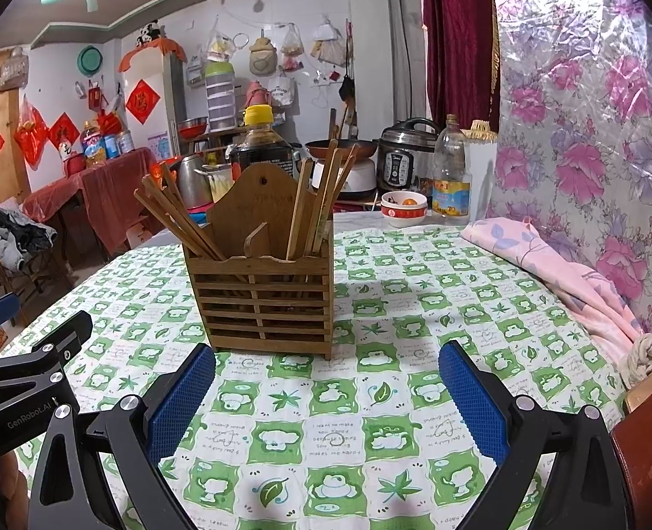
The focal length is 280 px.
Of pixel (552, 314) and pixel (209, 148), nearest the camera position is pixel (552, 314).
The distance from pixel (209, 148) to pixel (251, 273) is 2226 mm.
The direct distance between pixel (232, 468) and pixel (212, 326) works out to 156 mm.
